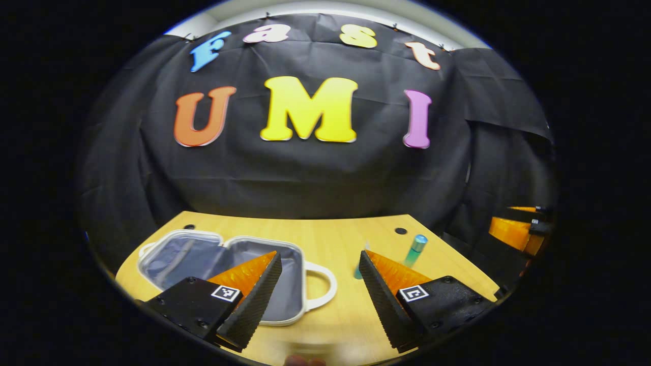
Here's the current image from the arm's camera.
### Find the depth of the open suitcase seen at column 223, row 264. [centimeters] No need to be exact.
It's roughly 28 cm from the lens.

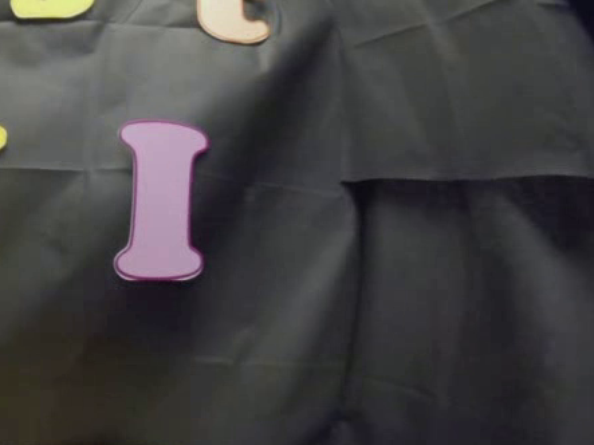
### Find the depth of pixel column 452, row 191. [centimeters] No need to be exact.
It's roughly 89 cm from the lens.

